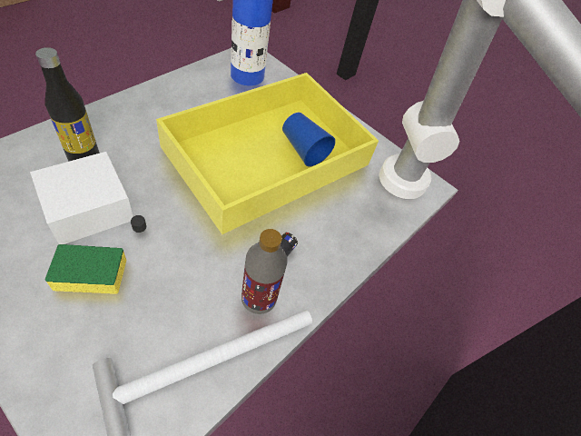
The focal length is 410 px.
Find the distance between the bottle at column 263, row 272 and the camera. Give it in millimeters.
Depth: 576 mm.
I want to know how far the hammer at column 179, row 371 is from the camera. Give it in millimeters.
About 588 mm from the camera.
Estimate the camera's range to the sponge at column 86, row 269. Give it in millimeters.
Looks like 645 mm.
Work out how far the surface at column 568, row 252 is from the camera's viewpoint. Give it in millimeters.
Roughly 1724 mm from the viewpoint.
